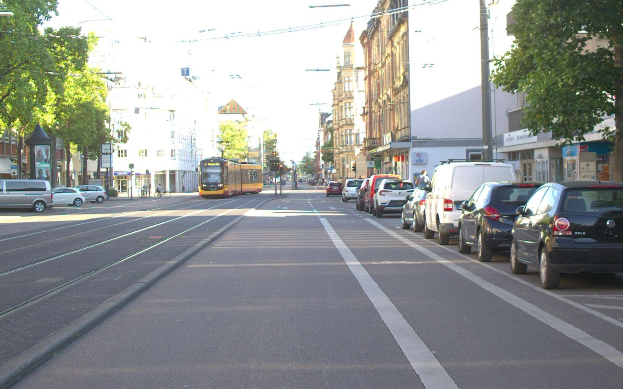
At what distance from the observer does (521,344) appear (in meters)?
10.6

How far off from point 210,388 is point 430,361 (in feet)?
7.01

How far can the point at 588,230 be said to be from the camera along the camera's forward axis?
1470 cm

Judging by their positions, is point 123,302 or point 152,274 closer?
point 123,302

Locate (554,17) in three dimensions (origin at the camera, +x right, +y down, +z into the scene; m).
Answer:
(6.41, -4.51, 29.13)

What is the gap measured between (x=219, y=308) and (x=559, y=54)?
64.6 feet

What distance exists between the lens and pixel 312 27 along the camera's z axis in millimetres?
43760

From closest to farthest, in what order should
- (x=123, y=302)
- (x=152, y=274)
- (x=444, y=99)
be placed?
(x=123, y=302)
(x=152, y=274)
(x=444, y=99)

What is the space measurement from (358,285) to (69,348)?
6.87m

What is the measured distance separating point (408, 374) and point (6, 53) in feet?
190

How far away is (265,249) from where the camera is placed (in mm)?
24345

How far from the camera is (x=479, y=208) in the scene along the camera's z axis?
870 inches

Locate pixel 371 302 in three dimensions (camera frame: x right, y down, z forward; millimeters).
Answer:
(790, 1415, 14080)

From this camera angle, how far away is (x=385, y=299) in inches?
572

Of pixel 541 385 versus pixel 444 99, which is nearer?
pixel 541 385

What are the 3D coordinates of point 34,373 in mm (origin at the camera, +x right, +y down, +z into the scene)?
(-2189, 1447, 8854)

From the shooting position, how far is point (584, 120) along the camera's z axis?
1187 inches

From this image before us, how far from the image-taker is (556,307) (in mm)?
13473

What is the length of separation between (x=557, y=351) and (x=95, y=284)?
8.38 meters

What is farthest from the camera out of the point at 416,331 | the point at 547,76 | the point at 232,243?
the point at 547,76

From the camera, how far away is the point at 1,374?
29.0 feet

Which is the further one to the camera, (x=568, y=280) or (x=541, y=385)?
(x=568, y=280)

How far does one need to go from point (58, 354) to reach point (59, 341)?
0.95 metres
